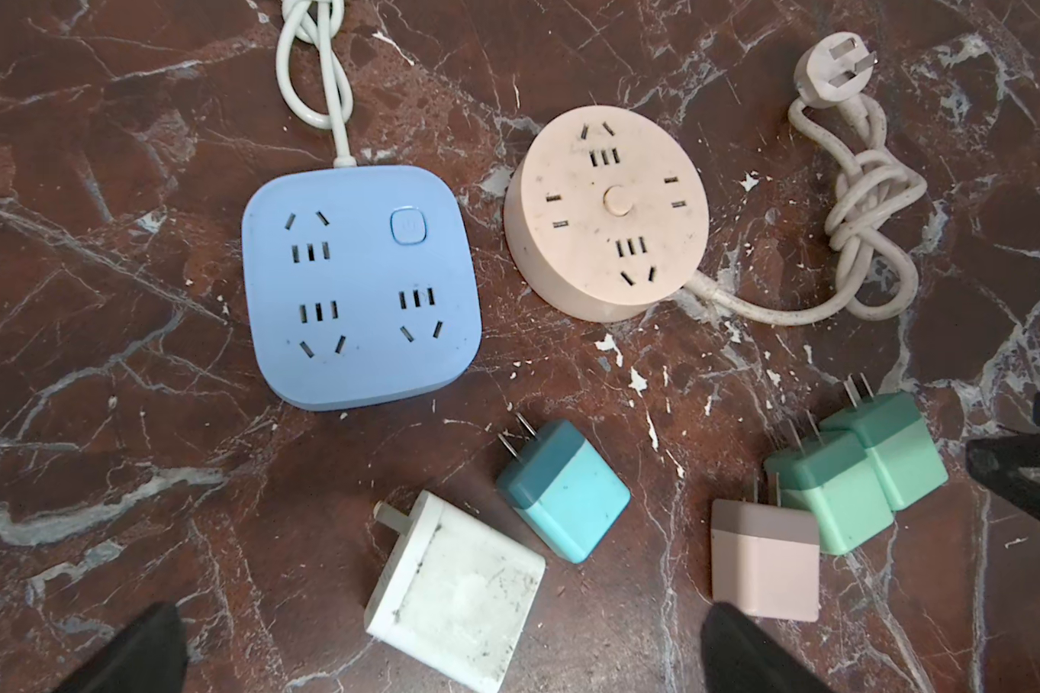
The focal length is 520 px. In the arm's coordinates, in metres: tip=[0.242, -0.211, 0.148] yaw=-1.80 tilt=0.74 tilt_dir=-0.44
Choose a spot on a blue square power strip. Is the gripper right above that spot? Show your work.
Blue square power strip: at (360, 288)
Where the gripper would land: (379, 550)
Gap right in the picture: about -0.014 m
Gap up in the picture: about 0.103 m
Picture right, in the arm's axes = (cos(yaw), sin(yaw)) = (cos(-1.80), sin(-1.80)) = (-0.227, -0.974)
Picture up, in the arm's axes = (-sin(yaw), cos(yaw)) = (0.974, -0.227)
Move = gap right * picture right + gap up * picture up = -0.014 * (-0.227, -0.974) + 0.103 * (0.974, -0.227) = (0.103, -0.010) m
New position = tip + move = (0.242, -0.211) + (0.103, -0.010) = (0.345, -0.221) m
Distance to move = sqrt(0.103^2 + (-0.010)^2) = 0.103 m
Lined up (within 0.02 m)? 0.103 >= 0.02, so no
